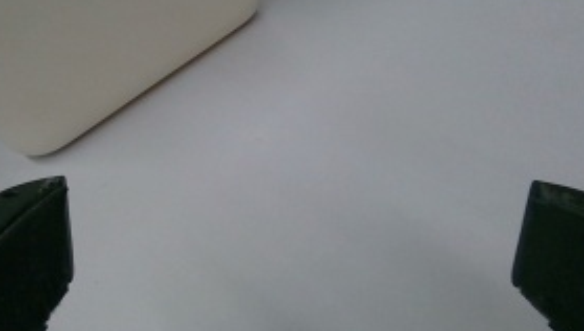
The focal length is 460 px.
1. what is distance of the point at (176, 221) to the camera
25 centimetres
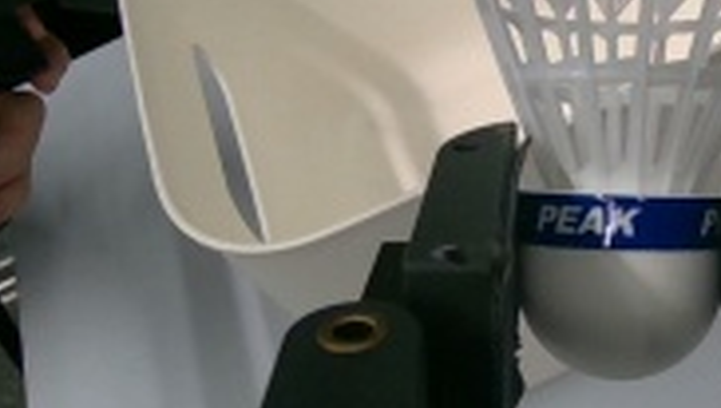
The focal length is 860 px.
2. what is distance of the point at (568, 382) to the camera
31 centimetres
